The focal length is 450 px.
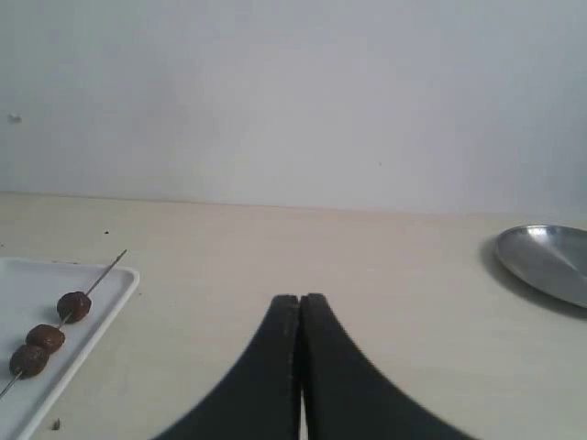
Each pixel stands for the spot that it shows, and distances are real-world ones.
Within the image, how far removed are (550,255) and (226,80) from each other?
491mm

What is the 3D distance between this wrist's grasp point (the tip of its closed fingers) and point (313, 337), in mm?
28

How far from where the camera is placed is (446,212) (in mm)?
700

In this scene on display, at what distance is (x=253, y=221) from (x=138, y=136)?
21.9cm

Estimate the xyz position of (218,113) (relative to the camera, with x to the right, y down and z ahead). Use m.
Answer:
(-0.106, -0.129, 0.656)

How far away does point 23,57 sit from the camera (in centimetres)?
64.0

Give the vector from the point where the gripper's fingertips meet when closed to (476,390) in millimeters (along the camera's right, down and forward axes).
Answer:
(153, 125, 264)

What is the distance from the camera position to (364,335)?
0.439 meters

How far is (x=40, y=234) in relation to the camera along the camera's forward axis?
0.598 meters

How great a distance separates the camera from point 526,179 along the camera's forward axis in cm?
66.5

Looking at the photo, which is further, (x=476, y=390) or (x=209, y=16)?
(x=209, y=16)

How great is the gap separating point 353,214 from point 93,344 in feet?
1.340

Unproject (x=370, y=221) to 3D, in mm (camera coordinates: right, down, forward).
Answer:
(116, 28, 670)

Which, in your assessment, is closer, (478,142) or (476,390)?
(476,390)

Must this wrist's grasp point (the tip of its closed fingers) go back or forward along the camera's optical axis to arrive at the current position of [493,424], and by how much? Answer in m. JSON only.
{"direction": "forward", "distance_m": 0.234}

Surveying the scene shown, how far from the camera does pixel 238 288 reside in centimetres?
49.6

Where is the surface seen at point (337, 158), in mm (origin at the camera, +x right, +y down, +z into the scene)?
(67, -66, 673)

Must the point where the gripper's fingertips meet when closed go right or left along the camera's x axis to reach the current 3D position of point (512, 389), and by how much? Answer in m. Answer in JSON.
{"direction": "right", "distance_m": 0.186}

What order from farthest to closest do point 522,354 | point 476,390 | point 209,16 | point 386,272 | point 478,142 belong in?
point 478,142 > point 209,16 > point 386,272 > point 522,354 > point 476,390

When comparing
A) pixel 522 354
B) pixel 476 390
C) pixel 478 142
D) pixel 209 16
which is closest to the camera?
pixel 476 390

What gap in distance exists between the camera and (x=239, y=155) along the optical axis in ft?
2.242

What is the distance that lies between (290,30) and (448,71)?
0.215 metres

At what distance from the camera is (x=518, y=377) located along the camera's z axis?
15.77 inches

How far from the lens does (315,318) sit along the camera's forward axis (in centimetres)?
10.0

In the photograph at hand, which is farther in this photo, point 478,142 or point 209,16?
point 478,142

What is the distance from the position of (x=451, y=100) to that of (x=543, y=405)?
39.3cm

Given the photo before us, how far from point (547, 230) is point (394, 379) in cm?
36.8
